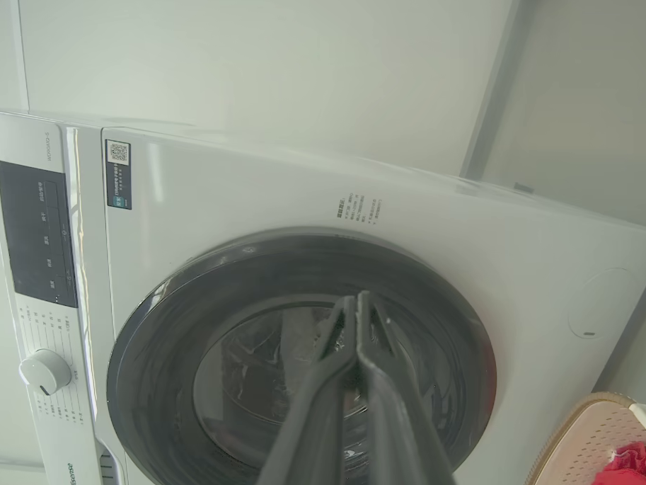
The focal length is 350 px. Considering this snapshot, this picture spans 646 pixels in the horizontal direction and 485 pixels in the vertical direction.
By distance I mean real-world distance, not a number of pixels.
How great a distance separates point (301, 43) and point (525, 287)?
2.199ft

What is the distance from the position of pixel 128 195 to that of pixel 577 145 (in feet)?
2.28

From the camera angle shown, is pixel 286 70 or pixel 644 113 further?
pixel 286 70

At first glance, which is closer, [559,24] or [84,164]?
[84,164]

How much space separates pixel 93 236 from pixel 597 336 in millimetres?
591

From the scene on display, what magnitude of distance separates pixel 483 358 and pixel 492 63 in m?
0.73

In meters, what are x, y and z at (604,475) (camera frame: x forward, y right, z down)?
(0.366, 0.344, 0.284)

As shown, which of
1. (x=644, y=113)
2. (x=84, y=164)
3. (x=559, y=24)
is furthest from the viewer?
(x=559, y=24)

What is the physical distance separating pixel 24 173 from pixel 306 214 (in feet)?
0.81

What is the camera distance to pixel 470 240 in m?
0.37

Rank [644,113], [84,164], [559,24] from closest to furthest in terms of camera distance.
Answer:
[84,164] < [644,113] < [559,24]

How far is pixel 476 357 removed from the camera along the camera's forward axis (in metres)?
0.38

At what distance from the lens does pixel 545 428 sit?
45.3 cm

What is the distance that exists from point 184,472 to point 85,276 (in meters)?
0.26

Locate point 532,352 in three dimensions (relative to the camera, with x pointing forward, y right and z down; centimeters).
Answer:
(41.5, 26.8, 14.1)

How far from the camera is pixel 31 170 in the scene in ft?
1.07

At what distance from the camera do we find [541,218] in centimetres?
36.7

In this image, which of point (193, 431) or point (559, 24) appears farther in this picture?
point (559, 24)

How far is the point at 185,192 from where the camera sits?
340 millimetres

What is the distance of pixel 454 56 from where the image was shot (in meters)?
0.80

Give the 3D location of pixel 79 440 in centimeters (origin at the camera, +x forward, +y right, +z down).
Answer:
(41.3, -28.9, 23.5)

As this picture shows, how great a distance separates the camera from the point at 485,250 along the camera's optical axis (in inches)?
14.67

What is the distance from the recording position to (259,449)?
0.49 metres
